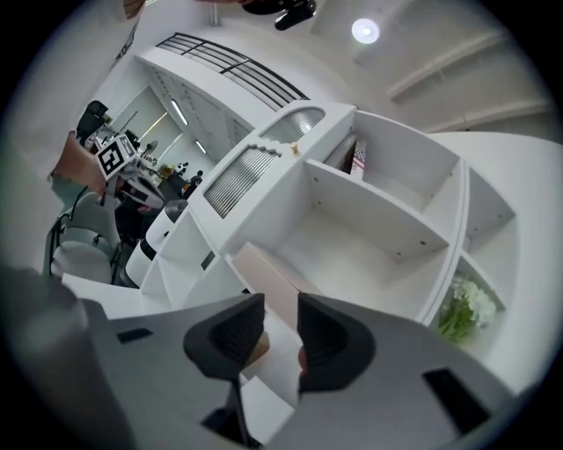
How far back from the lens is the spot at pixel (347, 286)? 38.6 cm.
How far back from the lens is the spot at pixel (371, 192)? 24.3 cm.
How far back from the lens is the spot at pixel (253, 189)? 32.3 cm.
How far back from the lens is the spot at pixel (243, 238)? 32.2 cm.
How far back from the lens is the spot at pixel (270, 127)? 43.9 cm.
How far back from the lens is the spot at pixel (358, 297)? 36.3 cm.
